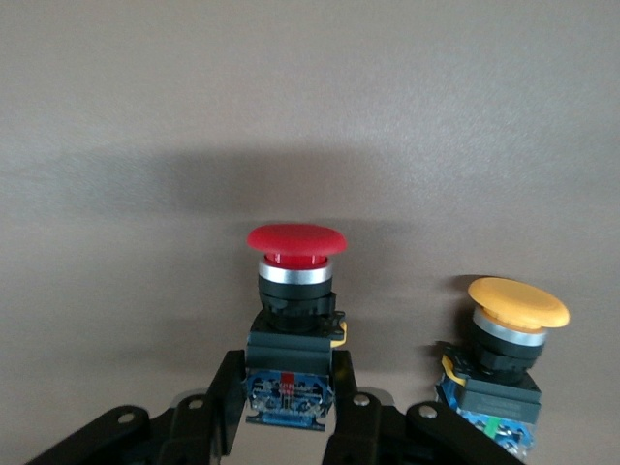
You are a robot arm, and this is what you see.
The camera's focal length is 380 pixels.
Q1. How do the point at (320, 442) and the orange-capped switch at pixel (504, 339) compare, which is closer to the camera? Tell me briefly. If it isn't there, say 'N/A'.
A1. The orange-capped switch at pixel (504, 339), I think.

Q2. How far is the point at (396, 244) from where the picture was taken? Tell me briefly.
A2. The point at (396, 244) sits about 17.2 cm away.

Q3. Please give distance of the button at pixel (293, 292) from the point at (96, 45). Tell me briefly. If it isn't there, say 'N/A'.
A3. ~13.9 cm

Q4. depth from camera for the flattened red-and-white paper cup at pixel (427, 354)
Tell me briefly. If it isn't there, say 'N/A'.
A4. N/A

